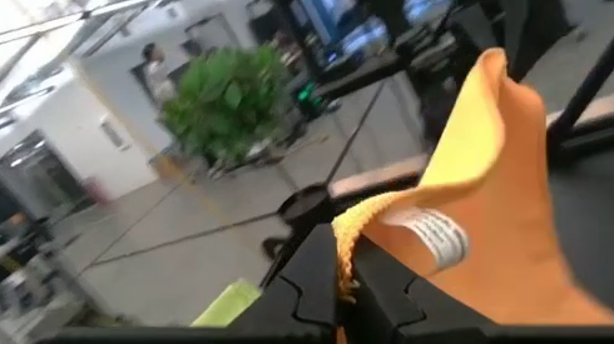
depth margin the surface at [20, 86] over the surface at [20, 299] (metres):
1.1
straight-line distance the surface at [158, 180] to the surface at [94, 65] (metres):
1.4
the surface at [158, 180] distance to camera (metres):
4.8
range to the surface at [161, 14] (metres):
4.4
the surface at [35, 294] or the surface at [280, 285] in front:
surface at [280, 285]
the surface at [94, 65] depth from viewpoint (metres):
4.3
